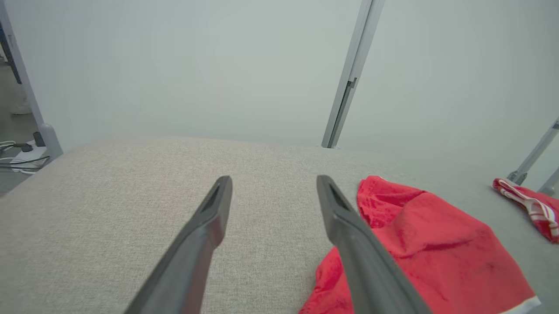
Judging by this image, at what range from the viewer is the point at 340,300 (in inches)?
6.38

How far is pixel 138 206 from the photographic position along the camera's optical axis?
0.269 meters

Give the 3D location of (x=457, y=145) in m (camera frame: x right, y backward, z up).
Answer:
(0.809, -0.938, 0.101)

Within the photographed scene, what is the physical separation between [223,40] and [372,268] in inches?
29.80

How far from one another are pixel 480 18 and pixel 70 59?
1.369 metres

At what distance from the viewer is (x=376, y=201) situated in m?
0.316

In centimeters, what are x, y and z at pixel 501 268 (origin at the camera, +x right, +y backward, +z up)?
(22.2, -19.9, -10.2)

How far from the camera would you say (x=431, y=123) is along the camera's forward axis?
0.874m

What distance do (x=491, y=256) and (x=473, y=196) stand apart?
0.293 meters

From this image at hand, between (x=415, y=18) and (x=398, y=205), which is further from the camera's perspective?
(x=415, y=18)

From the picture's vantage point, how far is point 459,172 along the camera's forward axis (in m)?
0.519

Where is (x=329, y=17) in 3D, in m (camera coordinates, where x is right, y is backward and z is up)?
(0.159, -0.654, 0.470)

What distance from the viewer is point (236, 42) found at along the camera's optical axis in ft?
2.173

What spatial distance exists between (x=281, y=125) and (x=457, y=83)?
70.5 centimetres

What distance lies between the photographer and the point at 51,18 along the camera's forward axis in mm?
571

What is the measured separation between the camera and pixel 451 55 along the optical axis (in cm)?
74.6

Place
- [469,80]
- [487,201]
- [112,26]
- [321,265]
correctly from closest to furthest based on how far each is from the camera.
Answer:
[321,265], [487,201], [112,26], [469,80]

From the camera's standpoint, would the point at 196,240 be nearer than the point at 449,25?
Yes

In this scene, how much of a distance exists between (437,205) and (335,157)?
0.258 meters

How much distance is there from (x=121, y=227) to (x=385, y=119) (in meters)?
0.901

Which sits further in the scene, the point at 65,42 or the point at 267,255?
the point at 65,42

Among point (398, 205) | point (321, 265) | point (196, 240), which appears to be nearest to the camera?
point (196, 240)

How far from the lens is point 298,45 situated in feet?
2.244
